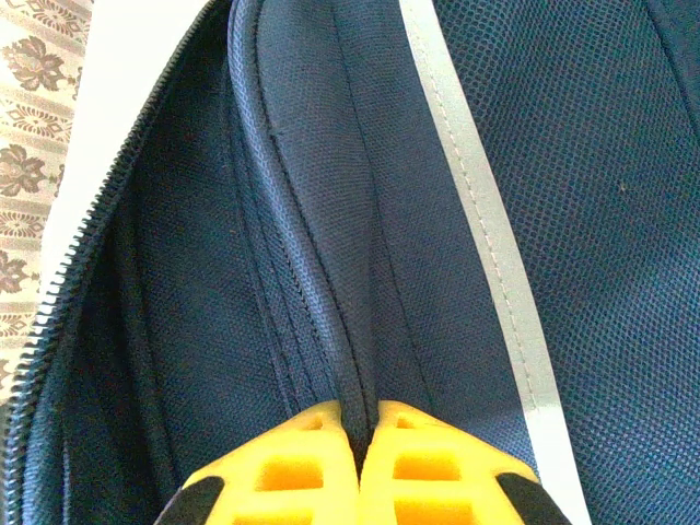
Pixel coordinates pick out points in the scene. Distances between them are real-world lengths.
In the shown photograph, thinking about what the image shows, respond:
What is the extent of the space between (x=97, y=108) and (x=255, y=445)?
0.57m

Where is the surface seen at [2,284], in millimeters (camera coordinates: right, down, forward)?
(-473, 31, 570)

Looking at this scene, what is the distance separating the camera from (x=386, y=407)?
8.5cm

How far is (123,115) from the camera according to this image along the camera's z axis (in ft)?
1.61

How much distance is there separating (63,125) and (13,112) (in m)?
0.06

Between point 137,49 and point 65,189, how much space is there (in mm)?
198

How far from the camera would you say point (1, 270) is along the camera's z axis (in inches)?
22.26

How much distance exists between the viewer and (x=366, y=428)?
0.255 feet

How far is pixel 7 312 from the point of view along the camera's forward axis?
58.0 cm

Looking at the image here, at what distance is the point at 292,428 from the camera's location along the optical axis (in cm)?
7.8

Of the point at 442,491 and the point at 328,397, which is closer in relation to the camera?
the point at 442,491

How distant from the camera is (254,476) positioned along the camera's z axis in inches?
2.53

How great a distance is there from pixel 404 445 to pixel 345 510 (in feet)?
0.06

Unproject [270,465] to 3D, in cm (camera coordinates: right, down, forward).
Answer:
(-1.3, 3.3, 6.9)

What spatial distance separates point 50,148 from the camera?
0.59m

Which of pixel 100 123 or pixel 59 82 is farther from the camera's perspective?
pixel 59 82

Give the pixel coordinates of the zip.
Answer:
[77, 263]
